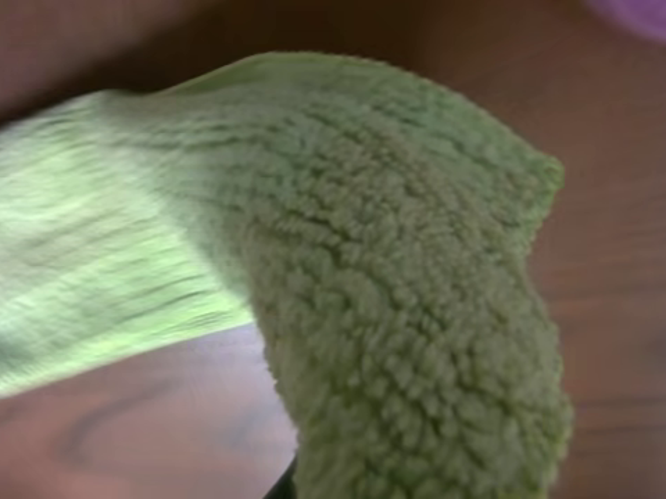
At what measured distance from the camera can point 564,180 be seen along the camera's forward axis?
0.169 metres

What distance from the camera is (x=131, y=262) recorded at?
19.4cm

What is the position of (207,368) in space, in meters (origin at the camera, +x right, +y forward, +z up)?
(-0.063, 0.230, -0.059)

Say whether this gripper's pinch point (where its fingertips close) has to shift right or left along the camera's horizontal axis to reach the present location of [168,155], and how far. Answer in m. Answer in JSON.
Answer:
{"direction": "left", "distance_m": 0.057}

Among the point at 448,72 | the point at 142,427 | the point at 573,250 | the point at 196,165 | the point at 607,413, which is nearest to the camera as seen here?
the point at 196,165

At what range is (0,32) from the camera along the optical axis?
162 millimetres

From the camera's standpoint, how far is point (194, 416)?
0.247 m

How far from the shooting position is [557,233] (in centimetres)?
18.0

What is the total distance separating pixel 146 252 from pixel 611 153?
188 mm

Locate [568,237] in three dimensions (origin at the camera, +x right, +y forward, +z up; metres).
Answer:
(0.098, 0.180, 0.005)

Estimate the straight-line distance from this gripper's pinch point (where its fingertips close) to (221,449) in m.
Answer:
0.195

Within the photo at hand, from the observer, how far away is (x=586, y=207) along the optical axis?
0.569ft

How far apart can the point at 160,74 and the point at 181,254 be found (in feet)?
0.226

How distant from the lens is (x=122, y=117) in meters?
0.158

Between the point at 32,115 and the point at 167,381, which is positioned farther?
the point at 167,381

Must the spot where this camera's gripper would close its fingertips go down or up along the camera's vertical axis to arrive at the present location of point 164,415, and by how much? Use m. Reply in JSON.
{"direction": "down", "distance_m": 0.055}

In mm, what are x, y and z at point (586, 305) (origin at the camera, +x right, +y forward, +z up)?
(114, 195, -25)

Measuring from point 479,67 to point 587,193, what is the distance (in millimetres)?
67

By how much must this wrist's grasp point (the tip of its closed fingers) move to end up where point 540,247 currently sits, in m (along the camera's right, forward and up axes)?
(0.081, 0.089, 0.035)

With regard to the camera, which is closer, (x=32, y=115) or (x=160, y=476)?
(x=32, y=115)

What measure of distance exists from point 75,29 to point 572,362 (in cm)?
24.8

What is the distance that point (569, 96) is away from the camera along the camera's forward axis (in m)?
0.155

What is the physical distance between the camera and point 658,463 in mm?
239

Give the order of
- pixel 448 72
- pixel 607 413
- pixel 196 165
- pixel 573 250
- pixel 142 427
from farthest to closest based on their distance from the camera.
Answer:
pixel 142 427 → pixel 607 413 → pixel 573 250 → pixel 448 72 → pixel 196 165

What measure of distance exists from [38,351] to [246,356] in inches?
3.87

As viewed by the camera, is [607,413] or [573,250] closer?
[573,250]

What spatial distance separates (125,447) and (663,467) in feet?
1.005
